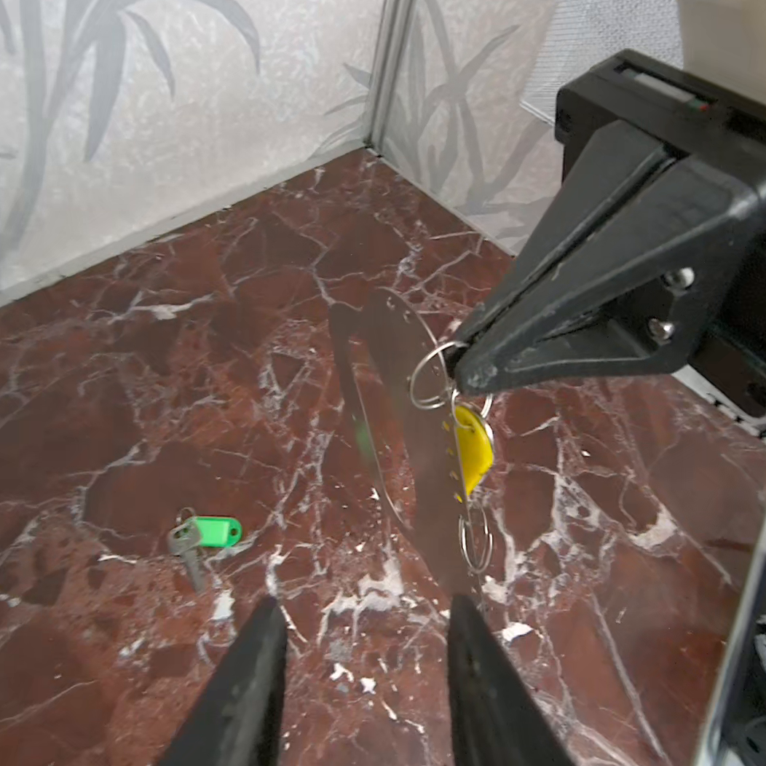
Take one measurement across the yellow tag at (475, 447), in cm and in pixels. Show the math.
Physical size ≈ 2.3 cm
Endpoints: (470, 408), (481, 481)
Apparent size = √((481 − 470)² + (481 − 408)²) = 74 px
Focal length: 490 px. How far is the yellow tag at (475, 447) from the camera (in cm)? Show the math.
Distance = focal length × physical size ÷ apparent size = 490 × 2.3 ÷ 74 = 15.2 cm
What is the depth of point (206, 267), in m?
0.590
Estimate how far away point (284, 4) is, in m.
0.602
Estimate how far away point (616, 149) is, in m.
0.136
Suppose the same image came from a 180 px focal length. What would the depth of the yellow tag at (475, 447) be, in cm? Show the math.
Distance = focal length × physical size ÷ apparent size = 180 × 2.3 ÷ 74 = 5.6 cm
